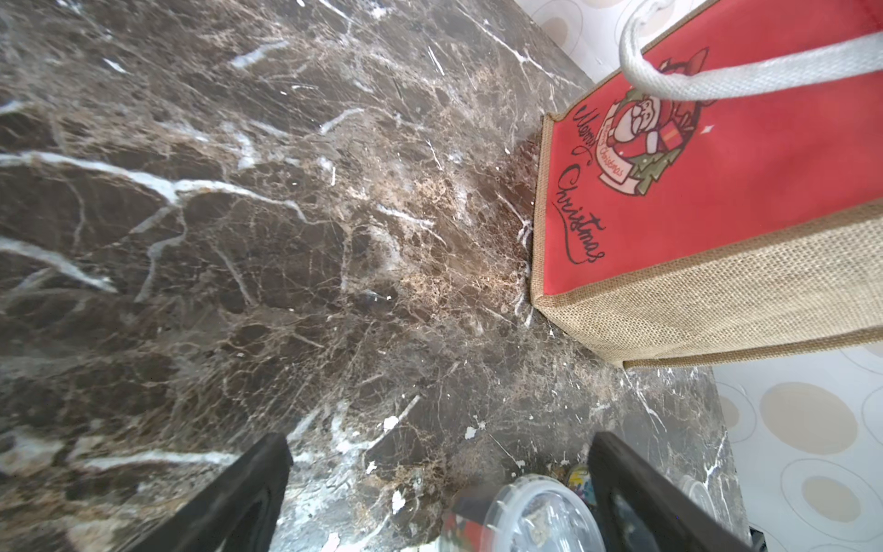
The white handle right of the gripper? Return JSON. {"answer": true}
The bag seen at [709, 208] right of the gripper? Return JSON. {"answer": true}
What's the depth of the bag in this frame in m? Return JSON. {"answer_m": 0.206}
Robot, how far up or down in your own frame do you need to shift to line up with the white handle in m? Return JSON. Use signs: + is down. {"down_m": -0.102}
In this camera frame, is the bag above or below where the gripper is pointing, i.e. should it move up or down? Return JSON. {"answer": "up"}
